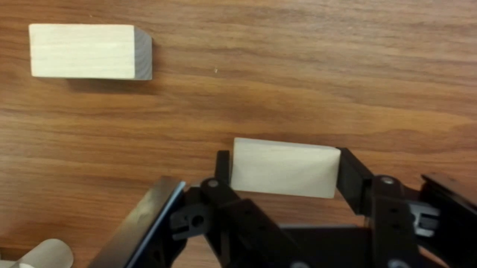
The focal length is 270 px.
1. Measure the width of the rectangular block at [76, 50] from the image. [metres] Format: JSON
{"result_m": 0.029}
